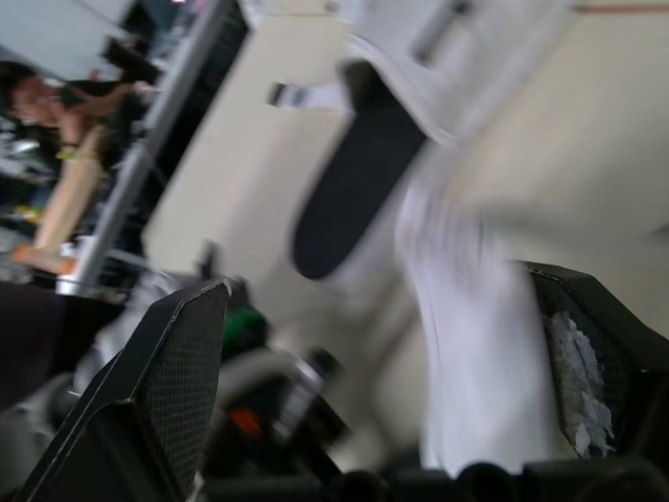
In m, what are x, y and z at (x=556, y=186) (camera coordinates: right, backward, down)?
(0.085, -0.156, -0.025)

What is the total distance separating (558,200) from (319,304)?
145 mm

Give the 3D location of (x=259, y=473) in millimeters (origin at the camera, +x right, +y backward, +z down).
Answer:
(-31, -168, 92)

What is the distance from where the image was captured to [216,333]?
9.4 centimetres

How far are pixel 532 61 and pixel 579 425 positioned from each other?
0.170 meters

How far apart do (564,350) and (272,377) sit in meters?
0.136

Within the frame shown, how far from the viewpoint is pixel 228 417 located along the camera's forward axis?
0.173 m

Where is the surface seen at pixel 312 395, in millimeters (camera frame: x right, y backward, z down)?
(-10, -174, 61)

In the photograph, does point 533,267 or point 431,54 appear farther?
point 431,54

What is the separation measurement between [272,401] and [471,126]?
0.158 meters

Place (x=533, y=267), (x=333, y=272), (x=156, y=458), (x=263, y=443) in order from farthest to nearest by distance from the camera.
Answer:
(x=333, y=272), (x=263, y=443), (x=533, y=267), (x=156, y=458)

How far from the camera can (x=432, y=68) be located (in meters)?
0.183

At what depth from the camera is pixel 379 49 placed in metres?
0.200

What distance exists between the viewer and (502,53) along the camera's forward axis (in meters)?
0.183

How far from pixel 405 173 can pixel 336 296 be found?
0.265ft

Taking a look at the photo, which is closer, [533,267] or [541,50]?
[533,267]

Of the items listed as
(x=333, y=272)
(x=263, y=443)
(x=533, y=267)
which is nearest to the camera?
(x=533, y=267)

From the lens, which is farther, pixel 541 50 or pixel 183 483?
pixel 541 50

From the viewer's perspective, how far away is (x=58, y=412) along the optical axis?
10.35 inches

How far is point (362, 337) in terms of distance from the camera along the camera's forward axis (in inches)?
8.58

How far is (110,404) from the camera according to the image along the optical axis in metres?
0.059

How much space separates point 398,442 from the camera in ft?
0.590

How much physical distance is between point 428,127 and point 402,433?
142 mm
